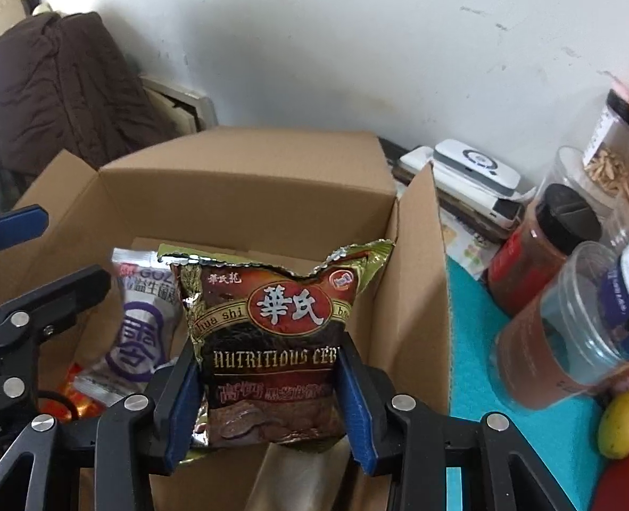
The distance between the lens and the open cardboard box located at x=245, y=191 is 8.6 in.
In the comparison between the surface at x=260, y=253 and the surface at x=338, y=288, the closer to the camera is the surface at x=338, y=288.
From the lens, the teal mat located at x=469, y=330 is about 9.5 in away.
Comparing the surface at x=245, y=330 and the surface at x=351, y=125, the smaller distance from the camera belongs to the surface at x=245, y=330.
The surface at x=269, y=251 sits 10.6 in from the camera.
